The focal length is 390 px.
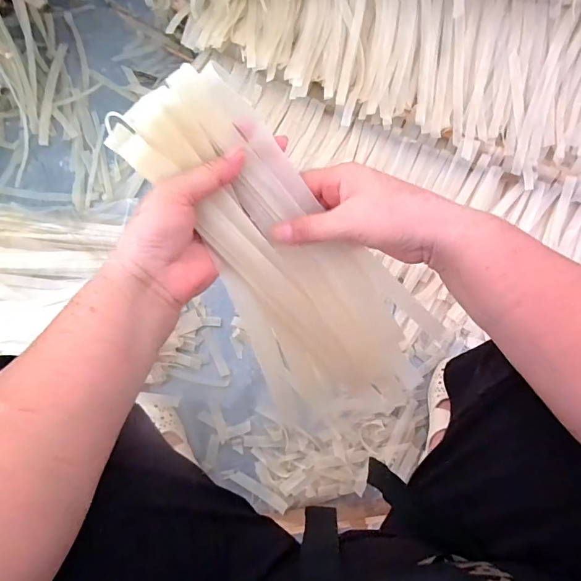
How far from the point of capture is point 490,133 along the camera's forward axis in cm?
72.6

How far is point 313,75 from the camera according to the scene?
0.777 meters

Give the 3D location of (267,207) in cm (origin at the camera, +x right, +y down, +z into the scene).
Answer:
(-1.7, -6.4, 30.0)

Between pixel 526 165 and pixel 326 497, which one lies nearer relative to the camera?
pixel 326 497

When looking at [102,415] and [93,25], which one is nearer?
[102,415]

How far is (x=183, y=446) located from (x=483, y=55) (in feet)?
2.877

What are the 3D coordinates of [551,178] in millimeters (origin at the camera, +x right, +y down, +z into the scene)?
(478, -206, 709)

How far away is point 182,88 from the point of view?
0.246m

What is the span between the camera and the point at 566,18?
0.640m

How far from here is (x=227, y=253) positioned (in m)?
0.294

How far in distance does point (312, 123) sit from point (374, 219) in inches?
23.86

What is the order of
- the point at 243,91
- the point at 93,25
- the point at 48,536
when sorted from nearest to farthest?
the point at 48,536 → the point at 243,91 → the point at 93,25

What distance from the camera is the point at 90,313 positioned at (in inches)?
9.08

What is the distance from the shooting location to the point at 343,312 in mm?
324

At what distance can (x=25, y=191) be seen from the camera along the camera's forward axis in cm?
80.5

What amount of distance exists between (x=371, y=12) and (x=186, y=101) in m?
0.718

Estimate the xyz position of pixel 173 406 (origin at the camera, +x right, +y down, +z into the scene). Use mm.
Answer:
(-200, 199, 664)

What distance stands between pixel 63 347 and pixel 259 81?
0.740m

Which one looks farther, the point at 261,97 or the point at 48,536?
the point at 261,97

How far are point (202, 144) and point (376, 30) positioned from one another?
2.300 feet

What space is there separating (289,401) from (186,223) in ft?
1.561

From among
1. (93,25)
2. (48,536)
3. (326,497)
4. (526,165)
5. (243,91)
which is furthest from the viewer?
(93,25)

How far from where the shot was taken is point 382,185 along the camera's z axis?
0.868ft
